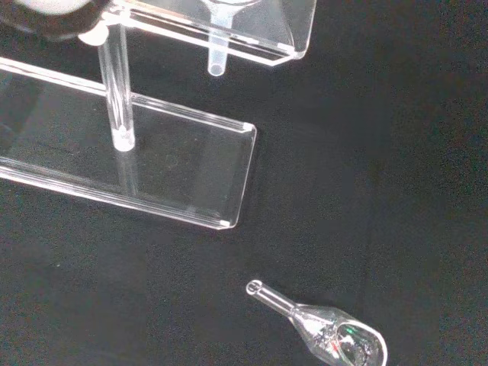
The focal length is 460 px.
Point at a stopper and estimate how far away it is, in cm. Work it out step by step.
Location: (328, 339)
Endpoints: (305, 343), (327, 306)
Size in pixels = √((327 - 305)² + (343 - 306)²) = 43 px
Actual size ≈ 3.0 cm
Distance = focal length · actual size / size in pixels = 460 · 3.0 / 43 = 32.1 cm
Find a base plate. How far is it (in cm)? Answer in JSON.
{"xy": [160, 164], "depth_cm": 37.3}
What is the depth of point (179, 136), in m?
0.387
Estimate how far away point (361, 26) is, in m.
0.484
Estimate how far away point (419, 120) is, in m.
0.443
